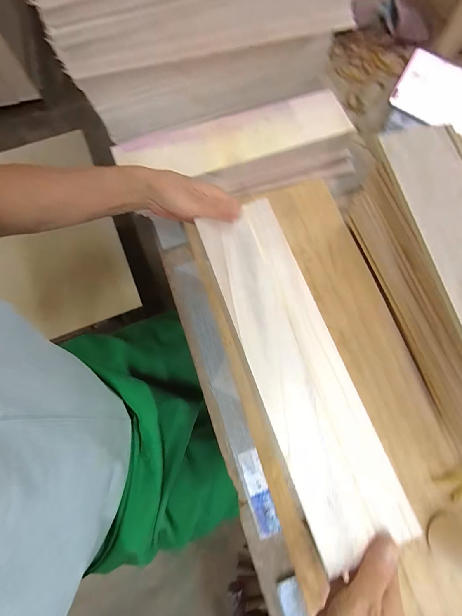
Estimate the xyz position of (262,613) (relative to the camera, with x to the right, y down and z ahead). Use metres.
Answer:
(0.098, 0.931, 0.732)

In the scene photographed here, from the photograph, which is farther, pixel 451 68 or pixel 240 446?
pixel 451 68

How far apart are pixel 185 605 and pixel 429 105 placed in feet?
4.77

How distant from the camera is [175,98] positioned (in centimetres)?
44.4

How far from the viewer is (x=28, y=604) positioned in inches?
6.38

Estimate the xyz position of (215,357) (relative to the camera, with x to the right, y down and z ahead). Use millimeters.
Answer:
(-21, 75, 389)

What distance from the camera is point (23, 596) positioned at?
0.16 metres

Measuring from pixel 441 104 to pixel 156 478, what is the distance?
0.75 m

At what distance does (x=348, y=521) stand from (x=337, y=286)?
0.30 meters

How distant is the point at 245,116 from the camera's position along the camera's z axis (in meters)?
0.47

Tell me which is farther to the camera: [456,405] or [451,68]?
[451,68]

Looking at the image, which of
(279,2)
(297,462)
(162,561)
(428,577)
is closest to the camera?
(297,462)

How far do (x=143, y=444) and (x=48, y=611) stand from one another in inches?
8.07

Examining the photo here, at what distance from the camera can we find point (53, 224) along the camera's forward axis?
0.38m

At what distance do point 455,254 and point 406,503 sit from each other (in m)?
0.26

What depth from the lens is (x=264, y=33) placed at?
0.38 meters

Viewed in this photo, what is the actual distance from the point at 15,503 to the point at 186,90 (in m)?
0.53

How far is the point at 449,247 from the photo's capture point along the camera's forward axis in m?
0.28

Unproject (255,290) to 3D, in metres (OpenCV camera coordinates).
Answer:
(0.030, -0.017, 0.310)

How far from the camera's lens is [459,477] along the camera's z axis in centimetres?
30.8

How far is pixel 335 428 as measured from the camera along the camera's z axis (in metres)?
0.26

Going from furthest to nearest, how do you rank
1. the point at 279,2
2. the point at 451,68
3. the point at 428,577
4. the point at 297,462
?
the point at 451,68 > the point at 279,2 > the point at 428,577 > the point at 297,462
